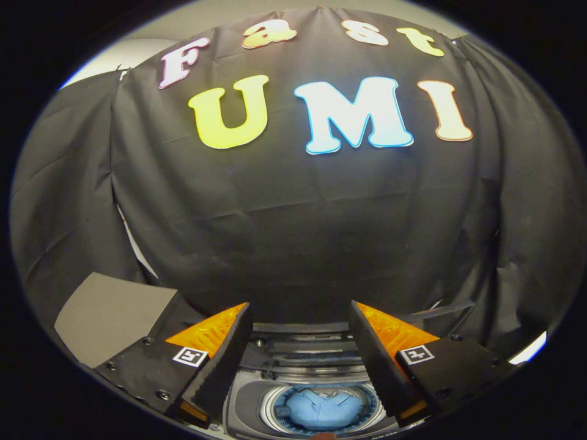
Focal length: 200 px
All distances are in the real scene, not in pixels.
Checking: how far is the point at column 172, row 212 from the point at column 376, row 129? 82.4 cm
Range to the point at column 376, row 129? 50.4 cm
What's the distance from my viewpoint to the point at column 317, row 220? 66.3 cm
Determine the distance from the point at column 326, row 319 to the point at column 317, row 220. 59.2 cm
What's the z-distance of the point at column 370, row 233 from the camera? 64.6 cm
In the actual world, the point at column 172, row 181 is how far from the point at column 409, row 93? 93.9 cm
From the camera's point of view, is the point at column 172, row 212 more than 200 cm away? no
